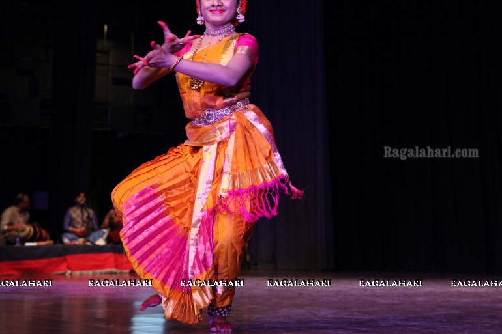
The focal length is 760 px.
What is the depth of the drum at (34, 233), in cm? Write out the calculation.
Endpoints: (18, 235), (49, 234)
Physical size ≈ 36.5 cm
Apparent size = √((49 − 18)² + (235 − 234)²) = 31 px
Depth = focal length × physical size / apparent size = 760 × 36.5 / 31 = 894.8 cm
